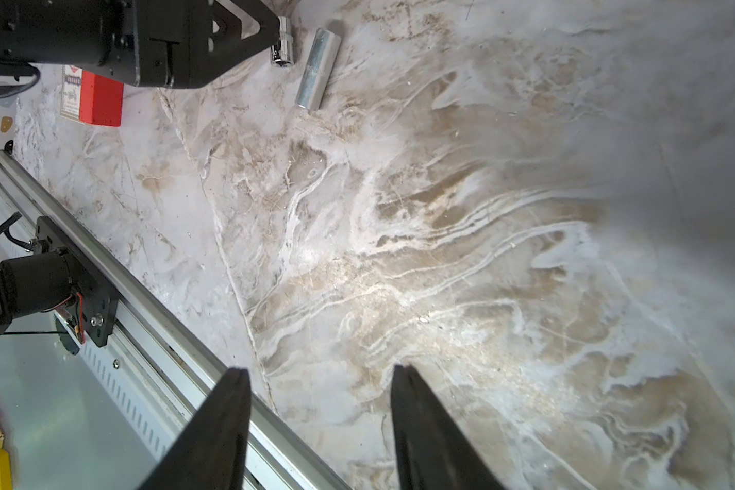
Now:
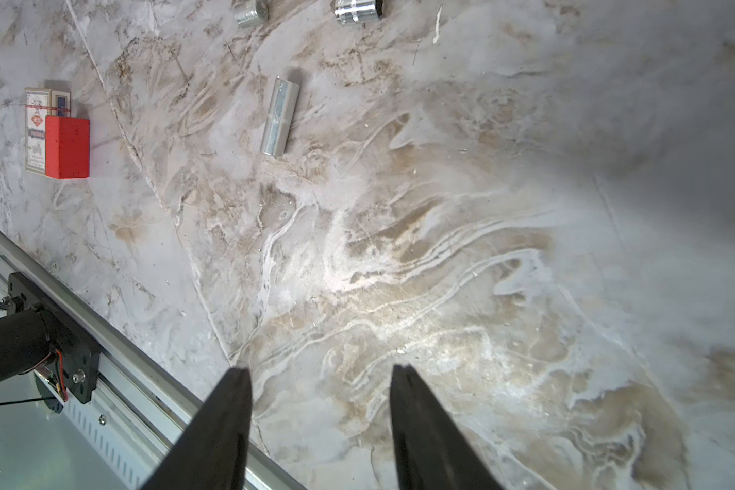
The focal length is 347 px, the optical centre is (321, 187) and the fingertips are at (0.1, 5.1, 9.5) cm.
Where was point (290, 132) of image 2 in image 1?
[327, 87]
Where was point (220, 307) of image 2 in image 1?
[240, 263]
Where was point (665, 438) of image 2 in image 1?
[711, 433]
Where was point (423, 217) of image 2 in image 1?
[462, 182]
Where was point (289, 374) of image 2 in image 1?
[304, 334]
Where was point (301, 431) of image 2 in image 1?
[311, 392]
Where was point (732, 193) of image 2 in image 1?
out of view
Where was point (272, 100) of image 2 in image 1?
[312, 51]
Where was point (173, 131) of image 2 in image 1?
[207, 83]
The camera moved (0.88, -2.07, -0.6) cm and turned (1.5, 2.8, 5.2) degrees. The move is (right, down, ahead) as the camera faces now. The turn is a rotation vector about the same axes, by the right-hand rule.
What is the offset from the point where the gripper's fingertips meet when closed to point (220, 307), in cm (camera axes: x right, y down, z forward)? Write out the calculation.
Match in image 1: (240, 263)
Lens distortion: small, but non-square pixels can throw off triangulation
Depth ≈ 28.9 cm
Right of the camera ≈ -8.5 cm
Down from the camera ≈ 9.4 cm
Offset = (right, down, depth) - fingertips = (-8.5, 9.4, 28.9) - (0.1, 5.1, 9.5) = (-8.6, 4.3, 19.4) cm
Would closing now pinch that exact spot? no
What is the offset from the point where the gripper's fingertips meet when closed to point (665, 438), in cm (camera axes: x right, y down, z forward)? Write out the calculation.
Match in image 1: (711, 433)
Lens distortion: small
Corrected for the turn = (711, 433) rotated by (-1.5, -2.8, -5.2) degrees = (701, 399)
Shift in y = 399 - 438 = -39 px
Pixels from centre = 399 - 187 = 212 px
Depth = (focal length * move down - pixels from centre * move ahead) / shift = (347 * (-2.07) - 212 * (-0.6)) / (-39) = (-718.29 - (-127.2)) / (-39) = -591.09 / (-39) = 15.2 cm
Right of the camera ≈ 15.1 cm
Down from the camera ≈ 10.3 cm
Offset = (right, down, depth) - fingertips = (15.1, 10.3, 15.2) - (0.1, 5.1, 9.5) = (15.0, 5.2, 5.7) cm
Would closing now pinch that exact spot? no
